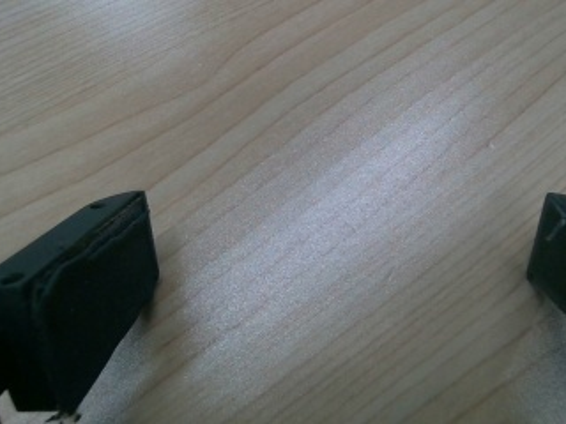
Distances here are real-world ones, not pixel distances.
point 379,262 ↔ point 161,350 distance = 5.7 centimeters
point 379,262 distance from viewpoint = 9.7 centimeters
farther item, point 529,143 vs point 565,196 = point 529,143
